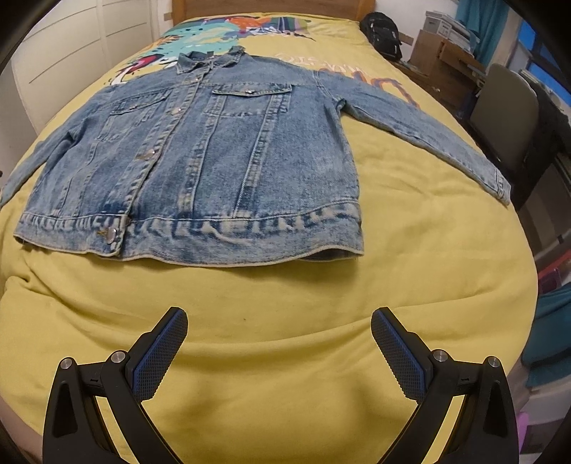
Q: Now determine: the surface at (256, 183) or the surface at (380, 159), which is farther from the camera? Format: JSON
A: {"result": "surface at (380, 159)"}
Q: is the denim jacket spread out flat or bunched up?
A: it's spread out flat with its sleeves stretched to the sides.
Q: What distance is there between the surface at (143, 181) and the yellow bed cover at (285, 321)? Use cm. Format: JSON
A: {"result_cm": 19.8}
Q: From the camera, how far is the yellow bed cover at (285, 321)? Use cm. Format: JSON
A: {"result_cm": 16.4}
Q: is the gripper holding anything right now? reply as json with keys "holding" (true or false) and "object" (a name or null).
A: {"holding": false, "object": null}
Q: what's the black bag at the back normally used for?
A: carrying belongings
Q: Estimate depth: the blue denim jacket at (214, 150). Use cm. Format: JSON
A: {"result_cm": 21.9}
